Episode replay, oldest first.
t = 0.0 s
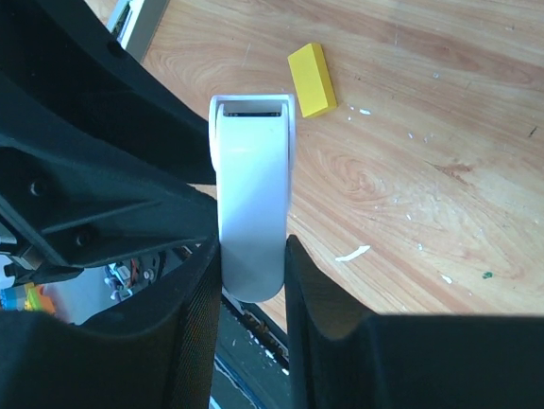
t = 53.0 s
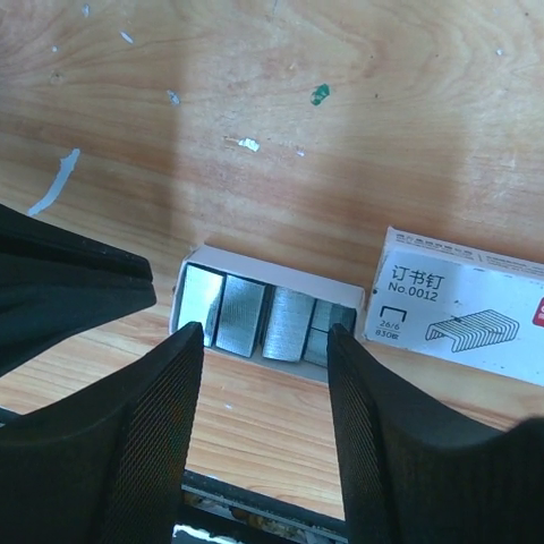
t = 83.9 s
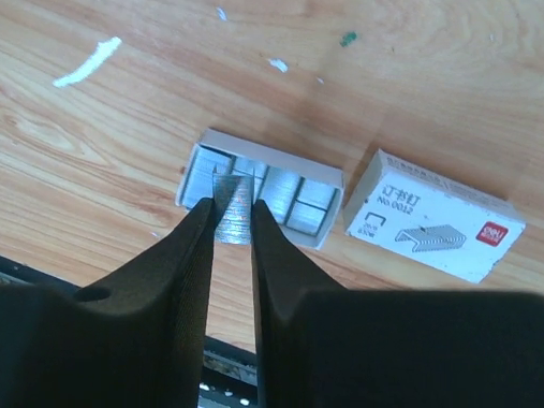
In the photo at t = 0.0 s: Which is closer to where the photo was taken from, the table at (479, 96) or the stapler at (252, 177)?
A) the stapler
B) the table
A
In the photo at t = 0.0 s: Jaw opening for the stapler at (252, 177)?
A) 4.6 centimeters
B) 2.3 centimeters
B
